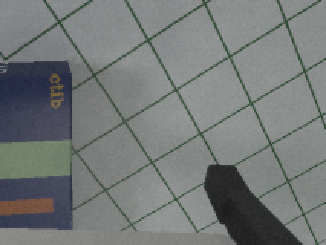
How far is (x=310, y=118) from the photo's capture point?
218 millimetres

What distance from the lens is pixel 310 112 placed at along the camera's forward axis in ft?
0.71

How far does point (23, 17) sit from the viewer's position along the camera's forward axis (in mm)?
151

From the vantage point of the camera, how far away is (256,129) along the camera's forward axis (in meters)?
0.21

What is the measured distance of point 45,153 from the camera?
0.506ft

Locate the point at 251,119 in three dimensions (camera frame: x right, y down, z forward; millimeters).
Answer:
(43, -1, 207)

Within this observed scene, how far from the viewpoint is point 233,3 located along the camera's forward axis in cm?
17.8

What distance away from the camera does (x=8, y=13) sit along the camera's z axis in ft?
0.49

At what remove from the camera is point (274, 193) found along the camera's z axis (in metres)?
0.23

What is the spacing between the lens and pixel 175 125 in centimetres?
19.5
